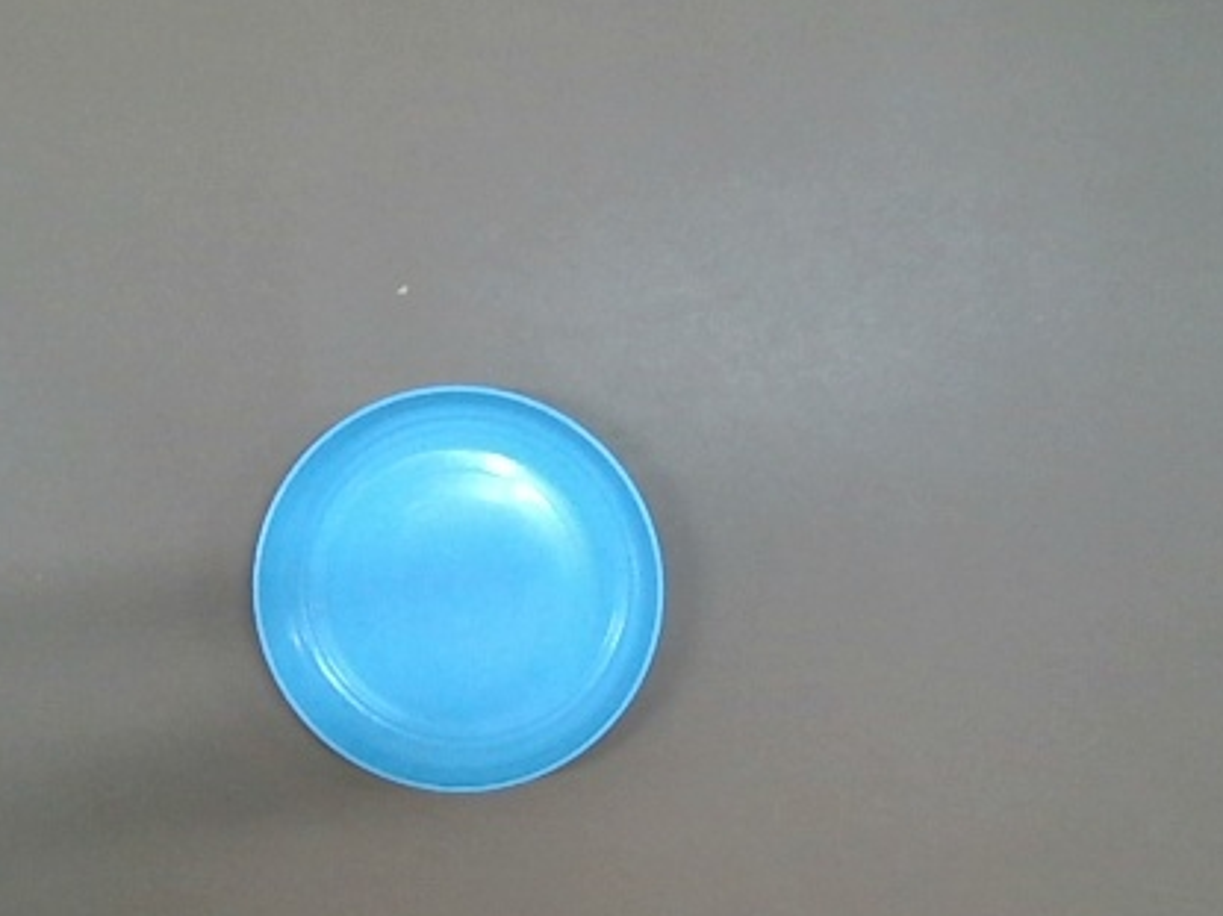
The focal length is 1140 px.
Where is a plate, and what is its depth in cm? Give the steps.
Pixel: (458, 587)
Edges: (251, 589), (664, 589)
Apparent size = 664 - 251 = 413 px
Real size: about 19.9 cm
Depth = focal length * real size / apparent size = 1140 * 19.9 / 413 = 54.9 cm
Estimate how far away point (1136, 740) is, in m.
0.582
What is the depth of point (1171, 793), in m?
0.586
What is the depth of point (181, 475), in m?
0.563
